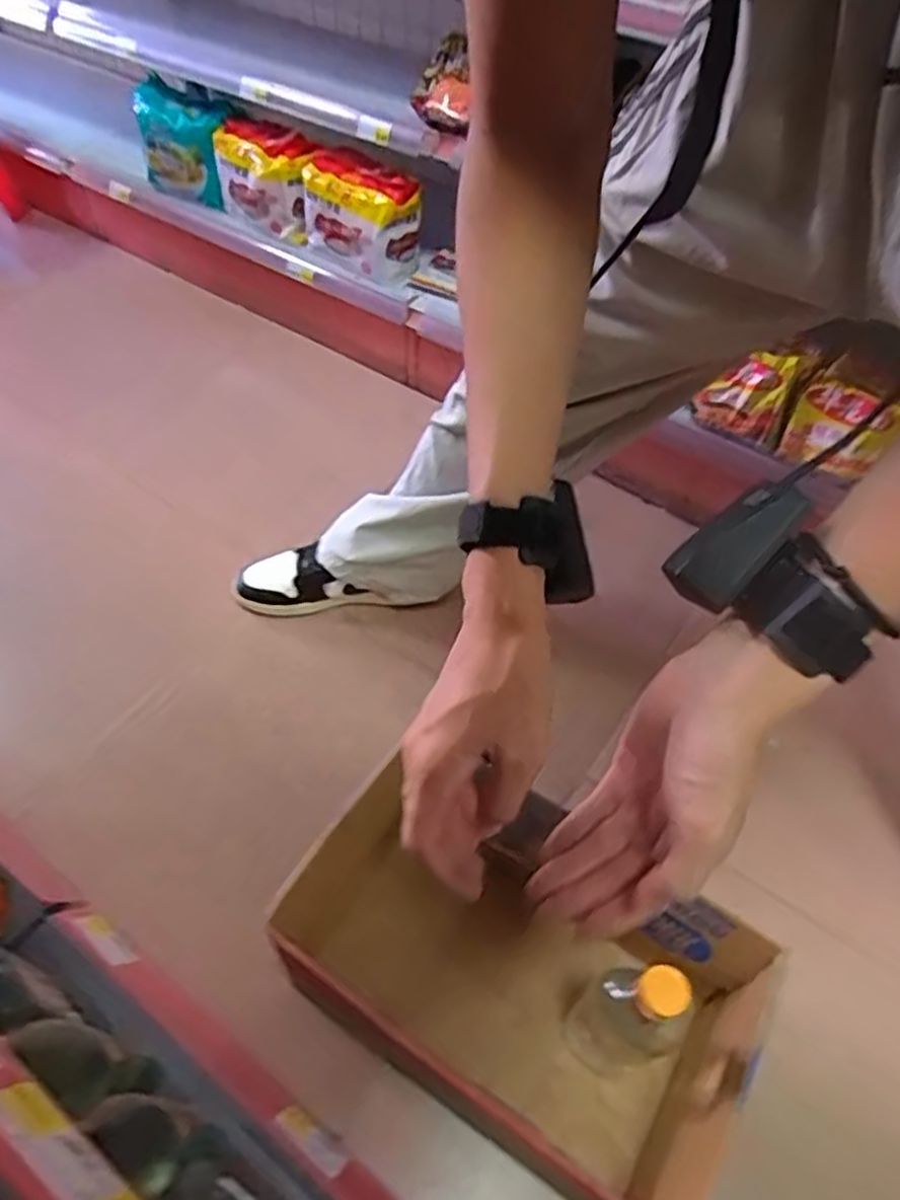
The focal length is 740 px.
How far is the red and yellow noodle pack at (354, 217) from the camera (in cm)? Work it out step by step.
Opposite edges: (361, 154), (361, 277)
Actual size ≈ 19.9 cm
Apparent size = 277 - 154 = 123 px
Depth = focal length · actual size / apparent size = 740 · 19.9 / 123 = 119.7 cm
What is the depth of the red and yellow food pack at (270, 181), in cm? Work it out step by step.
Opposite edges: (265, 121), (266, 235)
Actual size ≈ 19.1 cm
Apparent size = √((266 - 265)² + (235 - 121)²) = 114 px
Depth = focal length · actual size / apparent size = 740 · 19.1 / 114 = 124.0 cm
